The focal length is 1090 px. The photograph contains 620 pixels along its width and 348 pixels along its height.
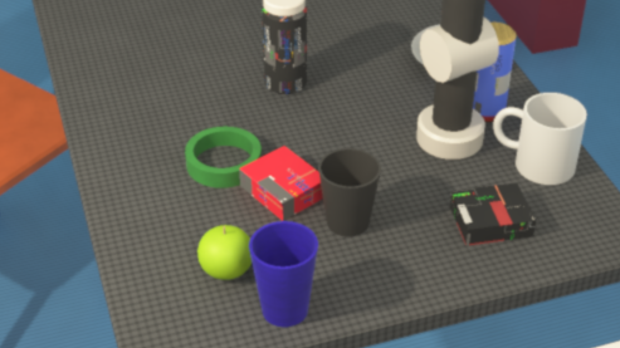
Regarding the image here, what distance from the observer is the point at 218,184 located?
1383 mm

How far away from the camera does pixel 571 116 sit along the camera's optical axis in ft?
4.582

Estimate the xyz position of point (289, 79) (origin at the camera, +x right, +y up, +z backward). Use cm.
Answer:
(-2.8, 13.1, -151.9)

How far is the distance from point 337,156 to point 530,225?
0.247 metres

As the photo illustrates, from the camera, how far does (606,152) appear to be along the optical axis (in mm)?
2862

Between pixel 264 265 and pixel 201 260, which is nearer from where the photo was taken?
pixel 264 265

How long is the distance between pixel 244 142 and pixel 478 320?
113.2 centimetres

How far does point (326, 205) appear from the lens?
129.9 centimetres

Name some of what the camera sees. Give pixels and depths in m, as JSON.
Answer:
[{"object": "cup", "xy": [348, 201], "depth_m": 1.270}, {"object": "box", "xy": [282, 182], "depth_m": 1.349}, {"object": "jar", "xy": [284, 39], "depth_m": 1.476}]

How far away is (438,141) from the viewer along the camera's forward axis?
1.413m

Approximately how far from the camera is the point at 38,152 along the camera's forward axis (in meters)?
2.128

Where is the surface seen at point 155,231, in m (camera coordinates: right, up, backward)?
(-0.185, -0.070, -1.325)

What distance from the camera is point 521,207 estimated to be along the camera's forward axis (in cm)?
131.4

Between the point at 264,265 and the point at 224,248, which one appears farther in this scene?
the point at 224,248

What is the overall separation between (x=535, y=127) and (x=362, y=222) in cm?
25.1

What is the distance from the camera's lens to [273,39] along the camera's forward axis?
1.481 metres

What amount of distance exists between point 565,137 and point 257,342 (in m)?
0.466
